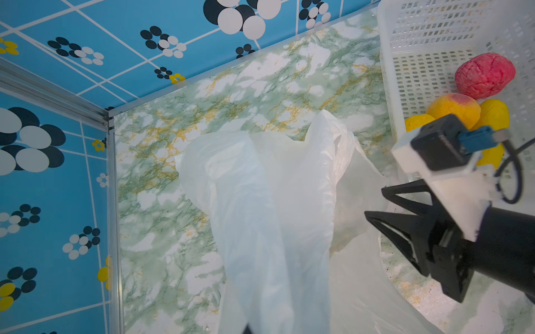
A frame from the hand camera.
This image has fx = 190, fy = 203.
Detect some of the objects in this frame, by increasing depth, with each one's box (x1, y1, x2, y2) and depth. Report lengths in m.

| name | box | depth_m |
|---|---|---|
| yellow lemon | [470, 99, 510, 131] | 0.305 |
| red fruit | [455, 53, 516, 99] | 0.314 |

